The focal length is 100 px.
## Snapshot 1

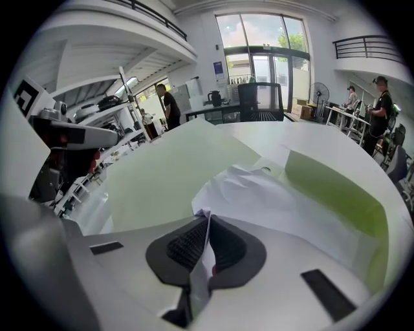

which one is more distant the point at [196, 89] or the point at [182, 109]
the point at [182, 109]
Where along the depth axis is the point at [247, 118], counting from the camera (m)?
about 1.05 m
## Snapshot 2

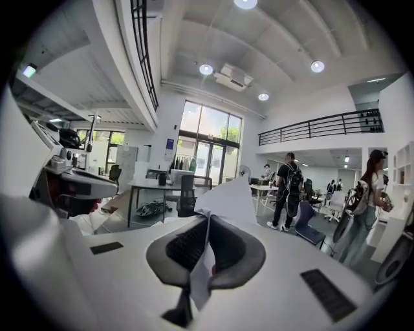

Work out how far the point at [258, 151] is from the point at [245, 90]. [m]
about 3.95 m
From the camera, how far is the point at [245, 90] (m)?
about 5.01 m
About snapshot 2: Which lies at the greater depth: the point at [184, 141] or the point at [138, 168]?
the point at [184, 141]
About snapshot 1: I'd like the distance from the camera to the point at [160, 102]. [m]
about 4.25 m
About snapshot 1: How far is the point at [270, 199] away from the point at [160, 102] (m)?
about 6.03 m
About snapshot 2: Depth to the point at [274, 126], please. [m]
about 5.03 m
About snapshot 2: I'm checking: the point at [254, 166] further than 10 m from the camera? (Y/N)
N
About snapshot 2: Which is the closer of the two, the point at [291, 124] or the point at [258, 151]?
the point at [291, 124]
